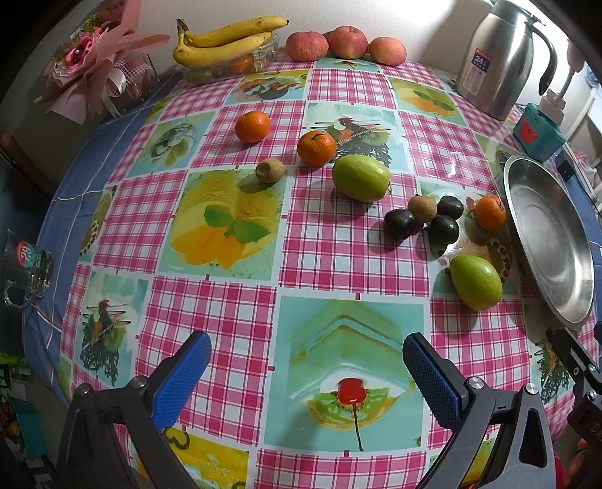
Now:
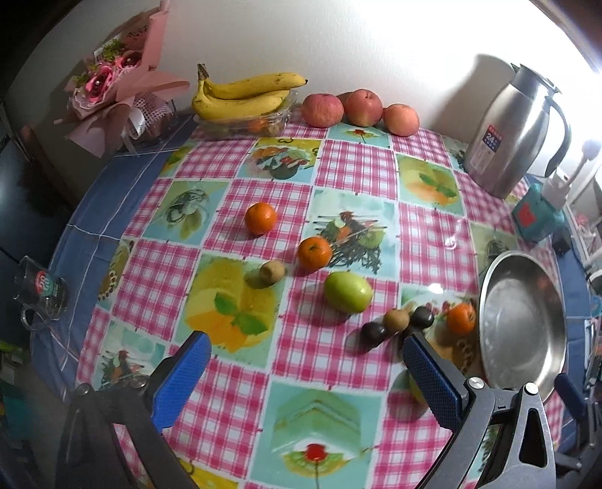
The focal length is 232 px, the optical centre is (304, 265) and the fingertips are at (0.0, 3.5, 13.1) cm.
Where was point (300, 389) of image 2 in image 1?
[319, 301]
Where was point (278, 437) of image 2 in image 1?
[296, 376]
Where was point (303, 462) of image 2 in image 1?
[336, 409]
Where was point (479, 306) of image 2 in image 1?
[507, 200]
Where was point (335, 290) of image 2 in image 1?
[347, 171]
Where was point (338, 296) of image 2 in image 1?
[351, 177]
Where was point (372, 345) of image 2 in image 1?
[401, 237]
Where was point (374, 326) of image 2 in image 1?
[399, 211]
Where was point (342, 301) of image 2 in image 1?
[357, 184]
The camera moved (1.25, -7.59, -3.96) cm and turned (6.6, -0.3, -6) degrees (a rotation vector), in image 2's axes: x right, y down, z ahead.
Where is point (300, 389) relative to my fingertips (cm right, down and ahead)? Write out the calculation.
Same point in image 1: (319, 301)
Lens distortion: too large to triangulate
Depth by eye ≈ 20.8 cm
Right of the camera ≈ -0.5 cm
Down from the camera ≈ 12.4 cm
From the fingertips = (right, down, depth) - fingertips = (-0.5, 12.4, 20.8) - (0.0, 3.5, 13.1) = (-0.5, 8.9, 7.7) cm
Would closing now pinch that exact spot? no
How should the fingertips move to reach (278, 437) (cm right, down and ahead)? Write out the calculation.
Same point in image 1: (296, 376)
Lens distortion: too large to triangulate
Depth by eye ≈ 18.1 cm
Right of the camera ≈ -2.6 cm
Down from the camera ≈ 17.0 cm
From the fingertips = (right, down, depth) - fingertips = (-2.6, 17.0, 18.1) - (0.0, 3.5, 13.1) = (-2.6, 13.5, 5.0) cm
Would closing now pinch that exact spot? no
